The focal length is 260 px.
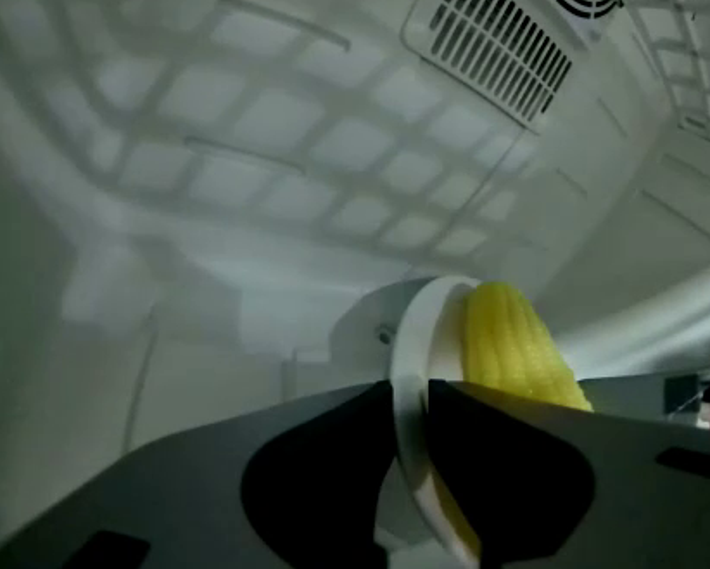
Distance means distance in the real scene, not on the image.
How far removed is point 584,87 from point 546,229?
0.359ft

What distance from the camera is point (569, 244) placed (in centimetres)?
17.9

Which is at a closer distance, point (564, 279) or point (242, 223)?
point (242, 223)

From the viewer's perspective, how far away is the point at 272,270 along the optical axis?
15.7 cm

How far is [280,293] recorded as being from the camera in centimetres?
15.9

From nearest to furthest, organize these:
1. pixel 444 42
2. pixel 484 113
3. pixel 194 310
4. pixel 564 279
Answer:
pixel 444 42 < pixel 484 113 < pixel 194 310 < pixel 564 279

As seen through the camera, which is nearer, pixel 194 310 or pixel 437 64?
pixel 437 64

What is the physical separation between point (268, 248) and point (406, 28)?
0.429ft

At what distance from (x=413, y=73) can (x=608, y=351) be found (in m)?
0.256

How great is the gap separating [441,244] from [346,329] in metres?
0.083

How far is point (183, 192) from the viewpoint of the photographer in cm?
12.0

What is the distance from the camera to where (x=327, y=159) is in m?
0.121

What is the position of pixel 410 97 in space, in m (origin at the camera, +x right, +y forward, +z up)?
(0.023, 0.103, 0.088)

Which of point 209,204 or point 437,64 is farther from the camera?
point 209,204

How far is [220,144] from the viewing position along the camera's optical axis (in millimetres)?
108

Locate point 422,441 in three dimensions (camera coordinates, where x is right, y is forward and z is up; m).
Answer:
(0.027, 0.103, -0.069)

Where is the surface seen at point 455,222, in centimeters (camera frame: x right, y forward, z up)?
(6.4, 15.7, 4.0)

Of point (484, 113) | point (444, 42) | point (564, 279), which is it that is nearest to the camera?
point (444, 42)

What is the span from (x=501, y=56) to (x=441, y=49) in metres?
0.034

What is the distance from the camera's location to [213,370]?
0.115 metres

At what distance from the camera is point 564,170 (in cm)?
13.3

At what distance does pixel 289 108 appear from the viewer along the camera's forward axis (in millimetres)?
102

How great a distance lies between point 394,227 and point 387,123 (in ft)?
0.200
